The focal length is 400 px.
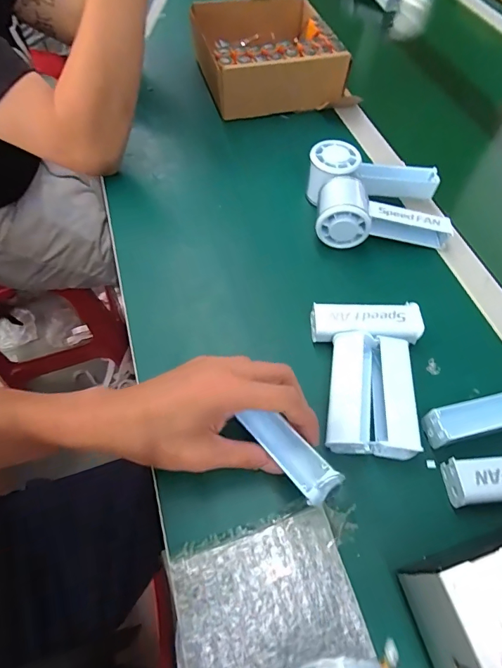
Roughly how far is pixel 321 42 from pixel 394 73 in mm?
1023

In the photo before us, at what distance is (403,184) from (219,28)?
0.43 meters

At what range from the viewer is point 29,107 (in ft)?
1.36

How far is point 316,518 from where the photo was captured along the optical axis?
304mm

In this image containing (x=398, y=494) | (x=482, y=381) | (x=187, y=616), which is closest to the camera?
(x=187, y=616)

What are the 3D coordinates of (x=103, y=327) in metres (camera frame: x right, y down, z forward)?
(-0.408, -0.020, 1.140)

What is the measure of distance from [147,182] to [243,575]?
0.45 metres

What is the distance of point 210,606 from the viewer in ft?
0.90

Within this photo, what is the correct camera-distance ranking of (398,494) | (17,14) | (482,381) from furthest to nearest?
(17,14)
(482,381)
(398,494)

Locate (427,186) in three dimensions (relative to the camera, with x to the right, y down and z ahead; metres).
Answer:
(0.210, -0.176, 0.460)

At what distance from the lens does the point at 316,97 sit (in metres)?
0.57

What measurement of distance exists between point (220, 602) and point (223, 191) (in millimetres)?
449

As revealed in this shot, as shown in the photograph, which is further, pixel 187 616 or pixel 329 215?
pixel 329 215

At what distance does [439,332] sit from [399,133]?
4.484 ft

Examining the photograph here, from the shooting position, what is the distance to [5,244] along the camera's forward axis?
666 millimetres

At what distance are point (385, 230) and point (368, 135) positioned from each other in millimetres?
288

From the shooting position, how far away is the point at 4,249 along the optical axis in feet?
2.20

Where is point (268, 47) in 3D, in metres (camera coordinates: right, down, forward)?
(0.025, -0.385, 0.528)

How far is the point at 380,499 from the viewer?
0.31 m

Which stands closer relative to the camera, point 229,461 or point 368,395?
point 229,461

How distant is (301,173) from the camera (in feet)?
1.73

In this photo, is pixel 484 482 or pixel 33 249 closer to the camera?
pixel 484 482

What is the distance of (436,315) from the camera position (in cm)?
43.0
